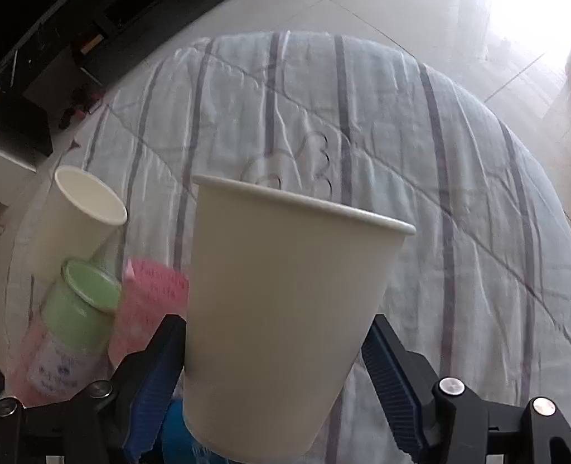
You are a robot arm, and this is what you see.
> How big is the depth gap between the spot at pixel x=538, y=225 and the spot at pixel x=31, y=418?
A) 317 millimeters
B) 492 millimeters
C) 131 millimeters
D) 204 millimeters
C
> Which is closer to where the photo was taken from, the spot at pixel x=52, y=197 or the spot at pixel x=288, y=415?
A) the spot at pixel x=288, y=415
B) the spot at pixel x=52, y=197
A
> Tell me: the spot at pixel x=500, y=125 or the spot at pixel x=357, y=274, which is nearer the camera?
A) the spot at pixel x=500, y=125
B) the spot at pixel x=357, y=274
B
